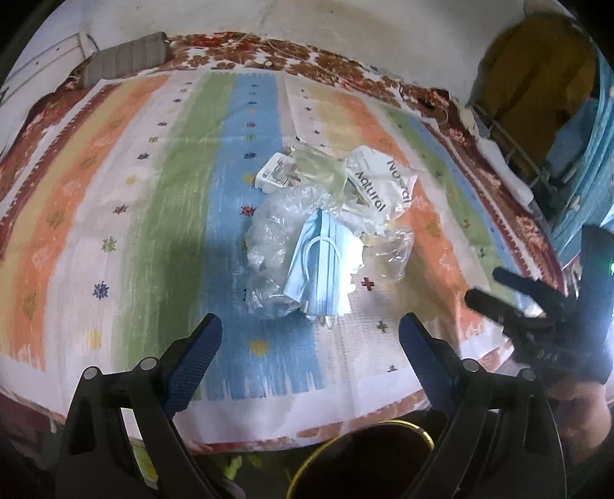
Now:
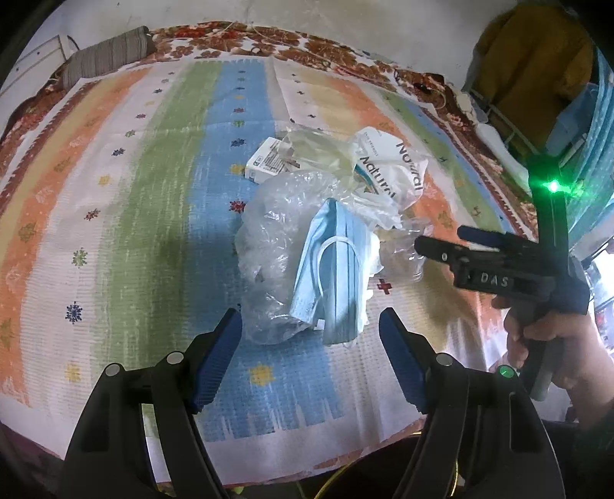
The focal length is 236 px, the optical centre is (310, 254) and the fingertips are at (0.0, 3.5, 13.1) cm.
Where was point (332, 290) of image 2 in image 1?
[315, 279]
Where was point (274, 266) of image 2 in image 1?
[274, 258]
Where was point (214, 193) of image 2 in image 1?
[229, 198]
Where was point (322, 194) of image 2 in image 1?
[315, 205]
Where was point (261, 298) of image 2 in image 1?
[263, 281]
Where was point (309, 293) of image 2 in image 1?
[298, 279]
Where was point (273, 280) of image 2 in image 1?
[273, 268]
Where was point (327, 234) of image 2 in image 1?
[314, 235]
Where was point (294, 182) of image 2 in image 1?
[293, 195]
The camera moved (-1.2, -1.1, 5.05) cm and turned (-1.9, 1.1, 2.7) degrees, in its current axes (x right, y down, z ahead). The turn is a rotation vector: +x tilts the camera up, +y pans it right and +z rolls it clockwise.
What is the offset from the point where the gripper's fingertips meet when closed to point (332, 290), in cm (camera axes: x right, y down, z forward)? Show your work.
Same point in image 1: (315, 279)
Lens distortion: small
With the camera's turn undone = (315, 279) rotated by (1.9, -1.1, -2.7) degrees = (311, 271)
Parallax in x = 311 - 332 = -21 px
Pixels from centre = 311 - 310 = 1 px
Depth = (focal length × move right - pixels from centre × move ahead) / parallax = (236 × (-1.2) - 1 × 5.05) / (-21) = (-283.2 - 5.05) / (-21) = -288.25 / (-21) = 13.7 cm
Right of the camera = (x - centre x) × depth / focal length = (332 - 310) × 13.7 / 236 = 1.3 cm
Down from the camera = (y - centre y) × depth / focal length = (290 - 254) × 13.7 / 236 = 2.1 cm
From the fingertips = (right, down, depth) - fingertips = (1.3, 2.1, 13.7) - (0.0, 3.5, 13.1) = (1.3, -1.4, 0.6) cm
Would closing now pinch that exact spot? maybe
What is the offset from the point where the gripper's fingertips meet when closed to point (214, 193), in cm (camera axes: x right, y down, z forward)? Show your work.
Same point in image 1: (229, 198)
Lens distortion: small
With the camera's turn undone = (229, 198) rotated by (1.9, -1.1, -2.7) degrees = (220, 193)
Parallax in x = 220 - 214 = 6 px, too small to triangulate
Estimated depth ≈ 25.2 cm
Right of the camera ≈ -11.2 cm
Down from the camera ≈ -7.1 cm
From the fingertips = (right, down, depth) - fingertips = (-11.2, -7.1, 25.2) - (0.0, 3.5, 13.1) = (-11.2, -10.6, 12.1) cm
Would closing now pinch that exact spot? no
